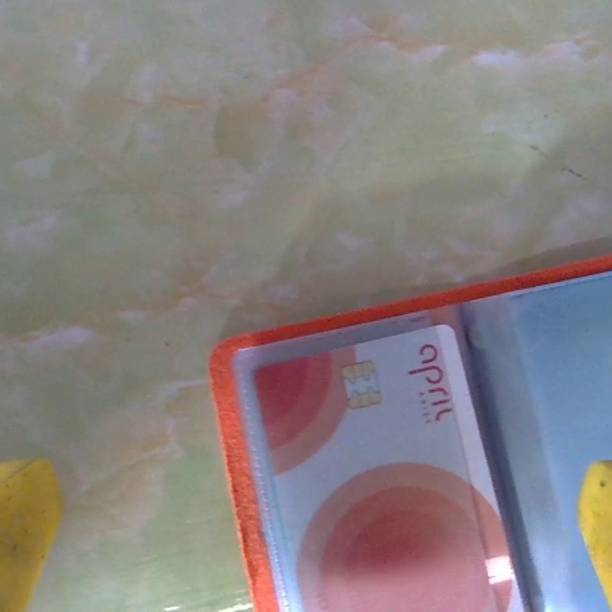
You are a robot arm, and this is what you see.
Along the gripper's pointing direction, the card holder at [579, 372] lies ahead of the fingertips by 4.4 centimetres.
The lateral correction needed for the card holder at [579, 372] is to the right.
